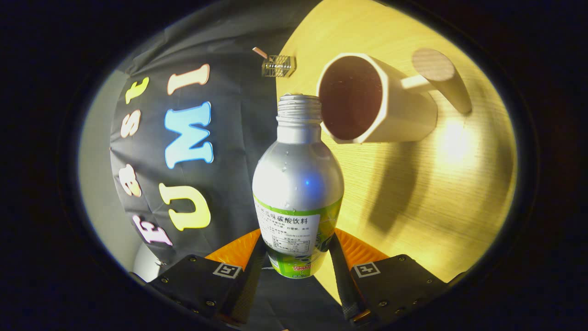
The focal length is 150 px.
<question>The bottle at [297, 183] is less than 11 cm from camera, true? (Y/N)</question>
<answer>Y</answer>
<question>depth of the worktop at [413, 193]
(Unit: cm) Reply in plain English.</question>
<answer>The depth is 16 cm.</answer>
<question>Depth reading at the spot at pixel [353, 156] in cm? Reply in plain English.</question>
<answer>About 27 cm.</answer>
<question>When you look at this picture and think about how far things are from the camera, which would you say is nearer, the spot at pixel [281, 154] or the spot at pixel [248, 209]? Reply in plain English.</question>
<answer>Closer: the spot at pixel [281, 154]</answer>
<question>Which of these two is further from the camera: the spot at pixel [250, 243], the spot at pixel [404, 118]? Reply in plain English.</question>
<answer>The spot at pixel [250, 243] sits farther back.</answer>
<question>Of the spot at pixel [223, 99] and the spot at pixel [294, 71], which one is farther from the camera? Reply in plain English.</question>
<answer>Looks like the spot at pixel [223, 99].</answer>
